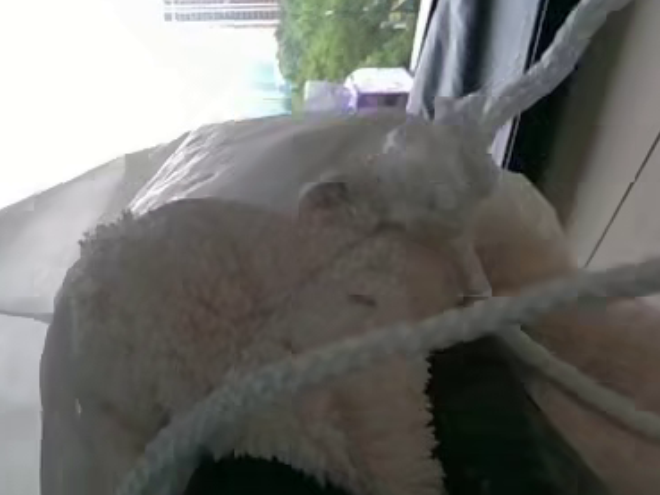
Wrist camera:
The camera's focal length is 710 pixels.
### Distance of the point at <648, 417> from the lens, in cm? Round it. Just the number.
8

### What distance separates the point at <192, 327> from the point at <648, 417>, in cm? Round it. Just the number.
5

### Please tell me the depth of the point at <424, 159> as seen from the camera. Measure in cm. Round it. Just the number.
8

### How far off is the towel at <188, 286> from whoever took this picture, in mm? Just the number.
72

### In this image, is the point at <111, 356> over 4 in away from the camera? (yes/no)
No

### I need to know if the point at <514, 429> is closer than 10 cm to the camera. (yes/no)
Yes

